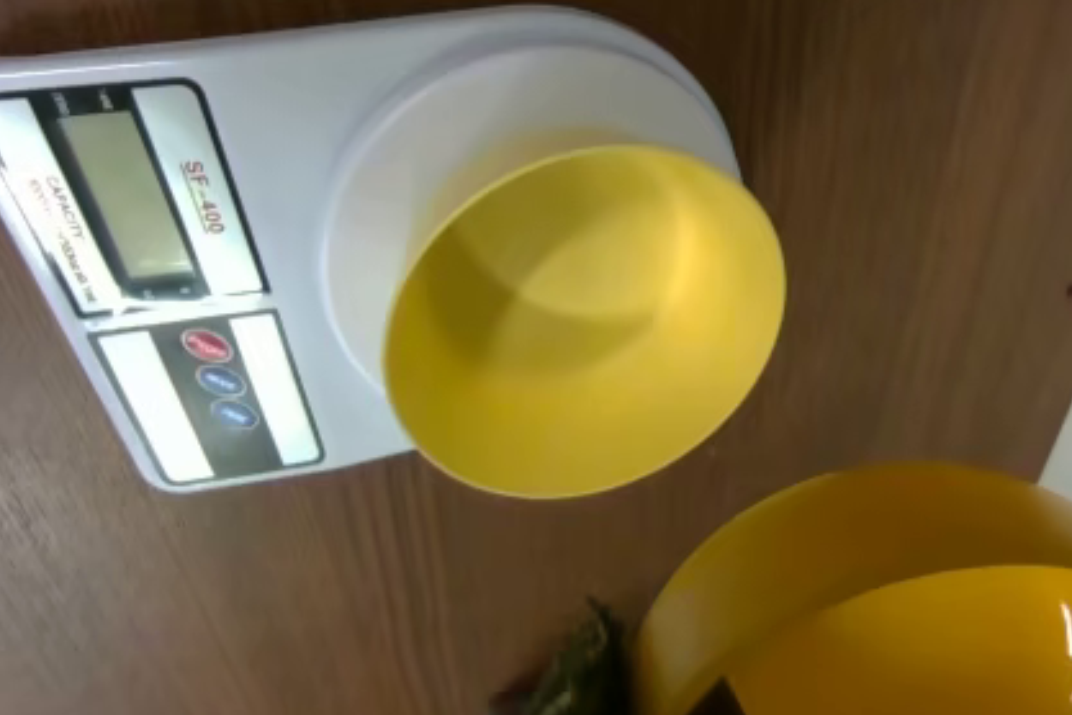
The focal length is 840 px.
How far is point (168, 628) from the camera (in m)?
0.357
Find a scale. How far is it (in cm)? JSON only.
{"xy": [227, 178], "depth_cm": 23.8}
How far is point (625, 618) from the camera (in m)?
0.475
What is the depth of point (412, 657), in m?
0.426
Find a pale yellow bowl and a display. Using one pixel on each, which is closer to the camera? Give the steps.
Pale yellow bowl: at (587, 312), depth ≈ 28.7 cm
Display: at (101, 137), depth ≈ 22.3 cm
Comparison: 22.3 < 28.7
Closer to the camera: display
